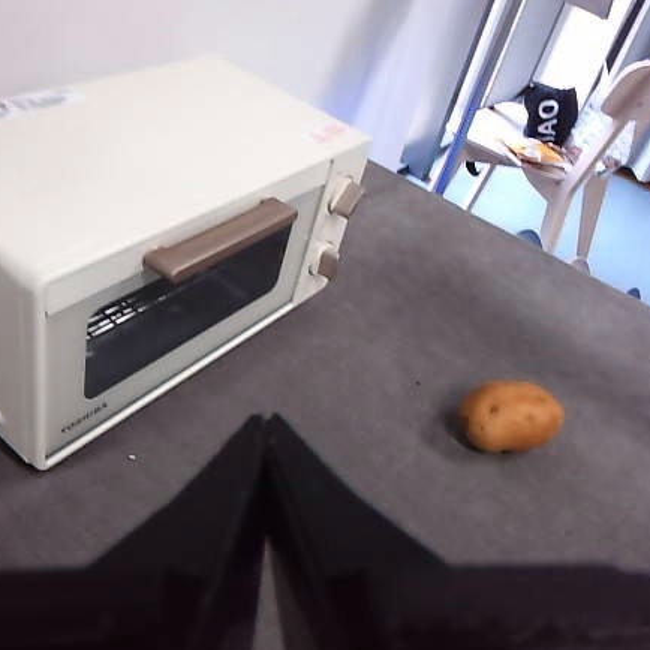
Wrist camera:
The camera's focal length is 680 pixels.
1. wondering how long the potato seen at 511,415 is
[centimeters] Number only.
9.1
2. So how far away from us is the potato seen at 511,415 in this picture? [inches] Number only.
23.3
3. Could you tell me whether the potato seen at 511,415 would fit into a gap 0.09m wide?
yes
